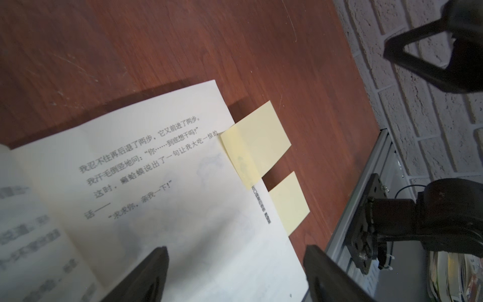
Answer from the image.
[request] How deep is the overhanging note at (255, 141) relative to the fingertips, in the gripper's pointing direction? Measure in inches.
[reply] Roughly 3.6 inches
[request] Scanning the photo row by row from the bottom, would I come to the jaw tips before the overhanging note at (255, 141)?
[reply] Yes
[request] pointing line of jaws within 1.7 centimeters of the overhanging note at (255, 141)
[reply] No
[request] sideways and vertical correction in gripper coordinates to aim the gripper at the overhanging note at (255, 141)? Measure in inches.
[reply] 0.7 inches to the right, 0.9 inches up
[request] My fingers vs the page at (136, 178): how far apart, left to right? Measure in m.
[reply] 0.071 meters to the left
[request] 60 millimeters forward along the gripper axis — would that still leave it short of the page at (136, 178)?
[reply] No
